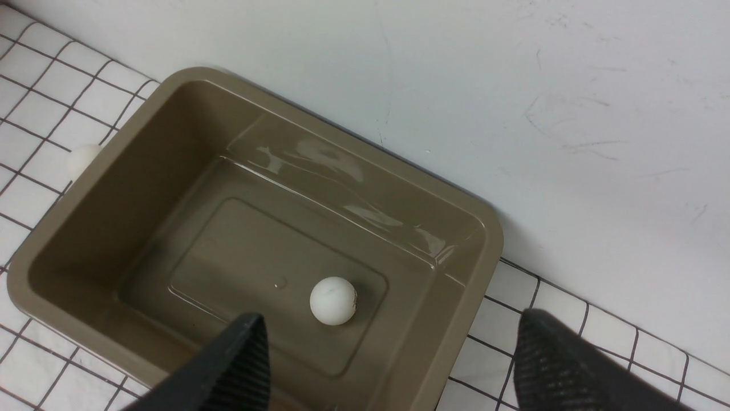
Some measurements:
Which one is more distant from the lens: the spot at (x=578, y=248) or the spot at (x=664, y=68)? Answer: spot at (x=578, y=248)
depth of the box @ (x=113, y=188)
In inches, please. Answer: 15.8
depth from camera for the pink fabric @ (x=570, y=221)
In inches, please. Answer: No pink fabric in this image
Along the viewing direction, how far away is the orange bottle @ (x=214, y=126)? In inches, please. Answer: Orange bottle not visible
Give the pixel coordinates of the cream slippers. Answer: No cream slippers visible
